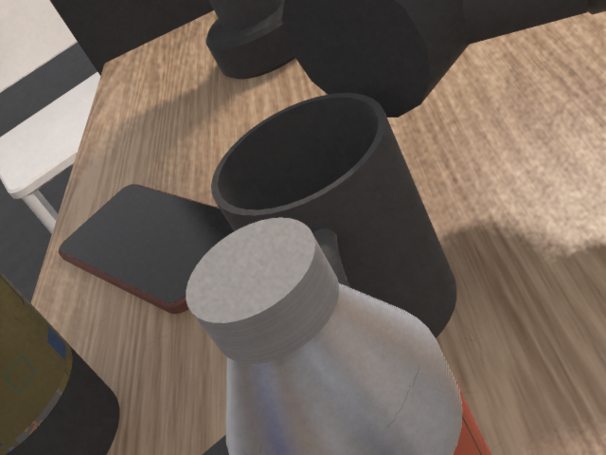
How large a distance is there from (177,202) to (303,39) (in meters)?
0.196

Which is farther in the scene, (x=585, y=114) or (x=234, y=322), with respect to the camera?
(x=585, y=114)

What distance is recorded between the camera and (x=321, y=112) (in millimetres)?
312

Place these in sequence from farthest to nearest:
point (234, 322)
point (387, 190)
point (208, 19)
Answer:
point (208, 19) > point (387, 190) > point (234, 322)

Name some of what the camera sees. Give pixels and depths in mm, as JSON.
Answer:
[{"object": "mug", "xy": [348, 209], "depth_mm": 261}]

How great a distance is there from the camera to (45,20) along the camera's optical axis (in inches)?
78.03

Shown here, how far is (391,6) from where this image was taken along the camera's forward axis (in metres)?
0.265

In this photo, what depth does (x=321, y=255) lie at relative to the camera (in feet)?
0.494

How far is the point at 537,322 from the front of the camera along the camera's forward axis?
0.293 m

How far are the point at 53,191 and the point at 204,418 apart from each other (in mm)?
2620

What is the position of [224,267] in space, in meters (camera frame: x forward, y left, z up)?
(0.156, 0.017, -0.009)

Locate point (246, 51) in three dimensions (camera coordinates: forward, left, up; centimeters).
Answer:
(57.0, 4.4, 13.7)

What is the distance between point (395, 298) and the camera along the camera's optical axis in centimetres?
28.9

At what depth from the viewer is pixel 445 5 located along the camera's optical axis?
0.275 meters

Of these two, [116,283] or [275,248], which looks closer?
[275,248]

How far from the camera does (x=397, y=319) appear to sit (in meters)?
0.170

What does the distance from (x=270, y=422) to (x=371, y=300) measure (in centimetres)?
3.6

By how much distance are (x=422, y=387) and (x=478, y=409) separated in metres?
0.126
